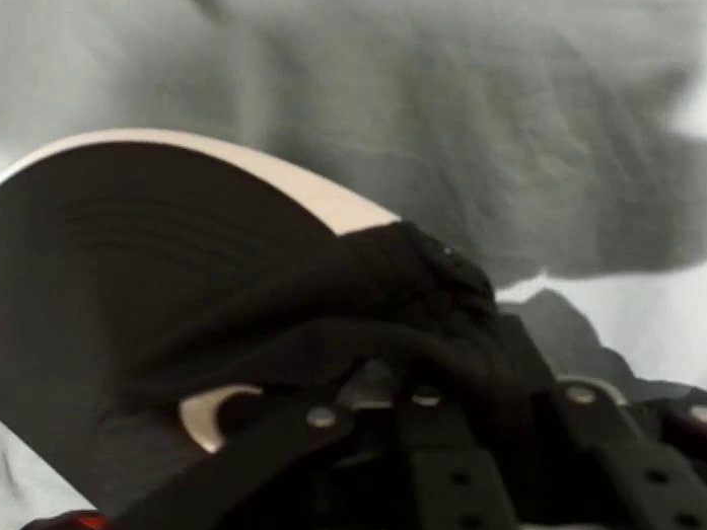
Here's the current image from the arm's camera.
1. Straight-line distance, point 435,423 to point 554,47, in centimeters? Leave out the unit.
10
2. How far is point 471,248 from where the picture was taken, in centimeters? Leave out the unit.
20
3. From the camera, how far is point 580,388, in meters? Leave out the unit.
0.14
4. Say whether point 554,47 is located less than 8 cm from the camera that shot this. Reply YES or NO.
NO
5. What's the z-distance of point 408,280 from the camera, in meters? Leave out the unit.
0.14
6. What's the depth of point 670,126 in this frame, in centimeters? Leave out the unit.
18
